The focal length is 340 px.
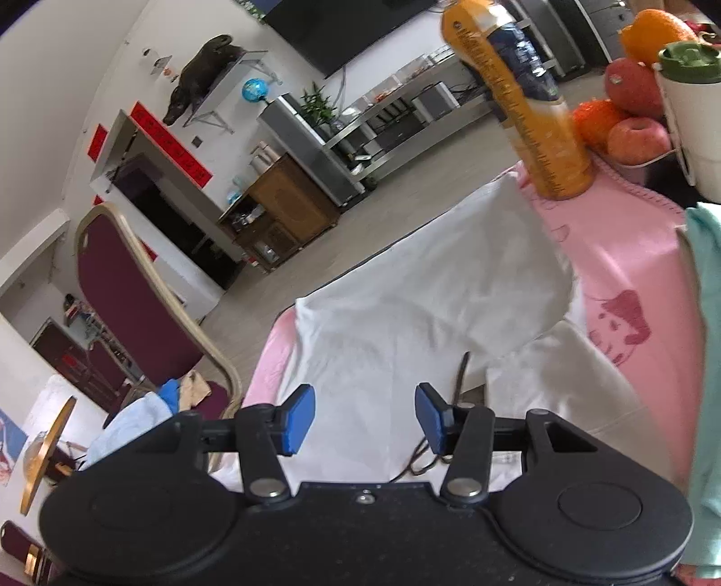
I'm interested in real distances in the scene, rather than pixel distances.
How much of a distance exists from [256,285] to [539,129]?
262.7 centimetres

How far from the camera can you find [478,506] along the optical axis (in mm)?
51

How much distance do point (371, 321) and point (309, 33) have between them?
2.188 meters

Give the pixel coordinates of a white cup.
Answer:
(694,108)

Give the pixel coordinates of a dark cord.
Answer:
(458, 374)

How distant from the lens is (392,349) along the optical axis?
368 mm

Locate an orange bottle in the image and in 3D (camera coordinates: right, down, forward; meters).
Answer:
(523, 99), at (0.159, -0.215, 0.263)

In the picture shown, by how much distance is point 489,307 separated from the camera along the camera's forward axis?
30.5 centimetres

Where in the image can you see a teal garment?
(708, 361)

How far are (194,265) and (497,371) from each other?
3549mm

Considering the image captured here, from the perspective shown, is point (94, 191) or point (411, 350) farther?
point (94, 191)

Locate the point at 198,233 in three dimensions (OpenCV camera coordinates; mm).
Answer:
(-1890, -868, 3341)

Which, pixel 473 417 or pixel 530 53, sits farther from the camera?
pixel 530 53

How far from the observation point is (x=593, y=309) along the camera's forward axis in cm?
22.2

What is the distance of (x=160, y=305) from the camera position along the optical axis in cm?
56.6

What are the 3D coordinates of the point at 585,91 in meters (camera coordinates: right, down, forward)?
(1.189, -1.196, 1.228)

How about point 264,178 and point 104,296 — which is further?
point 264,178

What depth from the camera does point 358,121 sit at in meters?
1.902

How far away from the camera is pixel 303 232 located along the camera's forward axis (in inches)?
91.92

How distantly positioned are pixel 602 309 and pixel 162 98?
299.0cm

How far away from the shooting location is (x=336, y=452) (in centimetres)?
31.2
